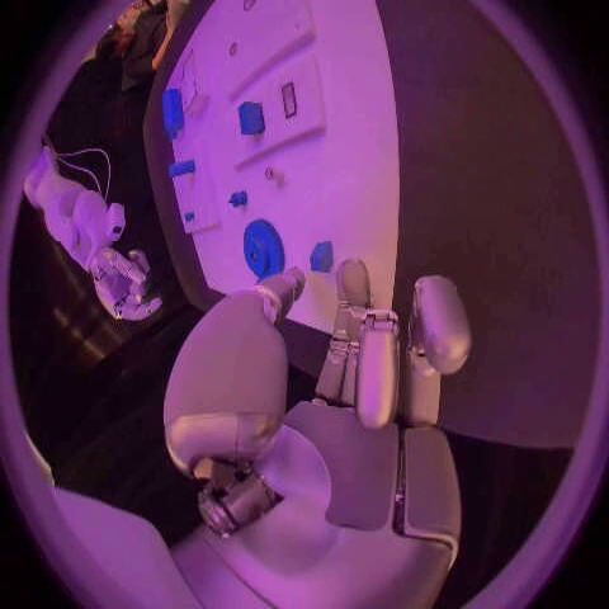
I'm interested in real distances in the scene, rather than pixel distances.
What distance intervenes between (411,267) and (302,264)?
0.348ft

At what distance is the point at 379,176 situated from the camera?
10.6 centimetres

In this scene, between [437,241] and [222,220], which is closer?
[437,241]

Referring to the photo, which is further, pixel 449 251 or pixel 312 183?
pixel 312 183

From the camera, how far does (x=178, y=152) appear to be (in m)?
0.22

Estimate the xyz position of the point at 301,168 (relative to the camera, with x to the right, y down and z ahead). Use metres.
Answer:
(-0.005, -0.096, 0.134)

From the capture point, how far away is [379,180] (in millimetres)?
107

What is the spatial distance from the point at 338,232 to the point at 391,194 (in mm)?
52

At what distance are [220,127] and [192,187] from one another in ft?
0.35

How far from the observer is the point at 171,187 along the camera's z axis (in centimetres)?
29.1

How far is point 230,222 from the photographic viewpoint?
218 millimetres

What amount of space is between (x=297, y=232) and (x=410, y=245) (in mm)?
104

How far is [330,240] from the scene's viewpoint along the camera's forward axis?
0.15m

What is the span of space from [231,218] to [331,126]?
0.17 metres

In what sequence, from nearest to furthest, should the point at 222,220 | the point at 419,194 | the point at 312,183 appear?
1. the point at 419,194
2. the point at 312,183
3. the point at 222,220

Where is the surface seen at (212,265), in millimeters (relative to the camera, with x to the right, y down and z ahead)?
(-182, -61, 303)

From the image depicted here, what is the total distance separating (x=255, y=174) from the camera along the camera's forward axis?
161 mm

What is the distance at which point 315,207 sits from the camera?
14.5 cm

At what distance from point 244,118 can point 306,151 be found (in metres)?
0.06

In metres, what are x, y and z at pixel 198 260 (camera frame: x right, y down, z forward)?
(-0.240, -0.079, 0.336)

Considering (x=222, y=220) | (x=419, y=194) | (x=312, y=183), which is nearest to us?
(x=419, y=194)

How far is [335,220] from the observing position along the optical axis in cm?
14.0

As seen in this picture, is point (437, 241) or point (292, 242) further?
point (292, 242)
